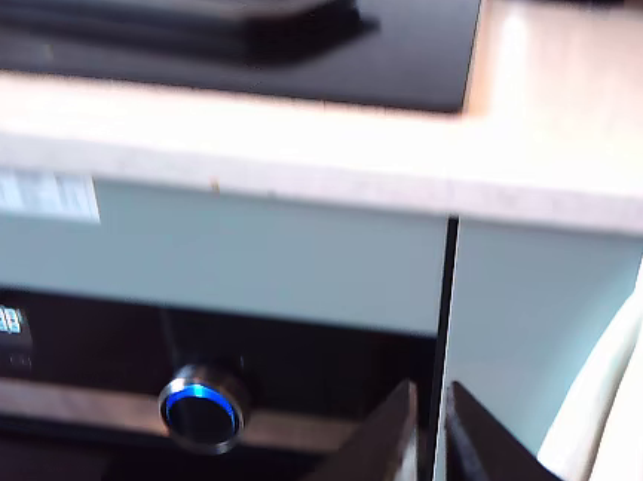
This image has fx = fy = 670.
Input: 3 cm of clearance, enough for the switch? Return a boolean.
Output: False
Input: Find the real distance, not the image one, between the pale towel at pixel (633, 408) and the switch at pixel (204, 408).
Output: Approx. 24.3 cm.
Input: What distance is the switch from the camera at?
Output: Approx. 40.2 cm.
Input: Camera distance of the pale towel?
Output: Approx. 32.8 cm.
